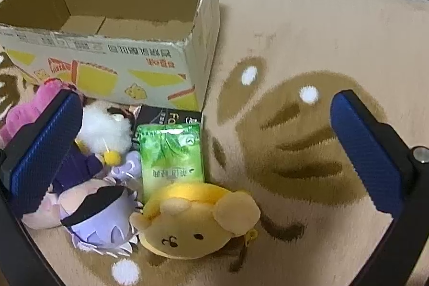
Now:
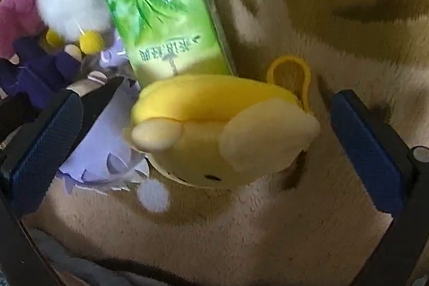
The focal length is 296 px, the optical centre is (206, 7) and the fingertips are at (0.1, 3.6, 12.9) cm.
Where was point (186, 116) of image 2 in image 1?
[193, 198]
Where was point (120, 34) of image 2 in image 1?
[142, 157]
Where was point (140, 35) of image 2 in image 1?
[156, 160]
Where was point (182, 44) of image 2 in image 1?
[182, 172]
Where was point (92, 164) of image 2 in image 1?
[101, 229]
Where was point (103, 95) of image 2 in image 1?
[115, 190]
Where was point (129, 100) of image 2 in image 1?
[130, 201]
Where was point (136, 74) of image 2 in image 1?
[145, 184]
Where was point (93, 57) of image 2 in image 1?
[109, 168]
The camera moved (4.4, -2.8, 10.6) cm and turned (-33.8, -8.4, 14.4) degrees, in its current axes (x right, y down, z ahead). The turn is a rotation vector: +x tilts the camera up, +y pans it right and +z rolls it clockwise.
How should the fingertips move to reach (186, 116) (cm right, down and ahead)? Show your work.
Match in image 1: (193, 198)
Lens distortion: too large to triangulate
Depth ~ 9.4 cm
Right of the camera ~ -0.7 cm
Down from the camera ~ 3.7 cm
From the fingertips = (right, down, depth) - fingertips = (-0.7, 3.7, 9.4) - (0.1, 3.6, 12.9) = (-0.8, 0.1, -3.5) cm
Is that point where the fingertips would close? maybe
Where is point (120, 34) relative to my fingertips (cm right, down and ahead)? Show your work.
Match in image 1: (142, 157)
Lens distortion: large, but it has little effect on this depth
With the camera's turn undone = (142, 157) rotated by (33.8, 8.4, -14.4) degrees = (205, -24)
Disparity in x = 205 - 120 = 85 px
Pixels from centre = 205 - 206 = -1 px
Depth = (focal length * move right - pixels from centre * move ahead) / disparity = (296 * 4.4 - (-1) * 10.6) / 85 = (1302.4 - (-10.6)) / 85 = 1313 / 85 = 15.4 cm
Right of the camera ~ -4.6 cm
Down from the camera ~ 1.5 cm
From the fingertips = (right, down, depth) - fingertips = (-4.6, 1.5, 15.4) - (0.1, 3.6, 12.9) = (-4.7, -2.1, 2.5) cm
Is that point where the fingertips would close? no
